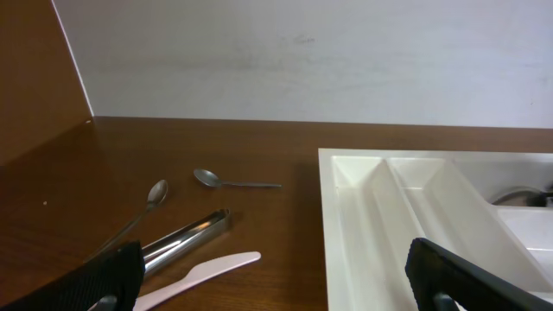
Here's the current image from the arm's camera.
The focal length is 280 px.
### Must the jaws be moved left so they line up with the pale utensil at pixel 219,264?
Yes.

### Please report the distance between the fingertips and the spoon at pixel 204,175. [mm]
344

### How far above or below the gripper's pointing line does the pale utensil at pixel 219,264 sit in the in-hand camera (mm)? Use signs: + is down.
+161

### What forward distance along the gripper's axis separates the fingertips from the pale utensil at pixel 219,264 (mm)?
144

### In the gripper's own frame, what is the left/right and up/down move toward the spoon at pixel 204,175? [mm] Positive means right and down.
[-110, +140]

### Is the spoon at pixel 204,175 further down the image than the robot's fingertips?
No.

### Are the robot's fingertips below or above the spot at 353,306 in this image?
Above.

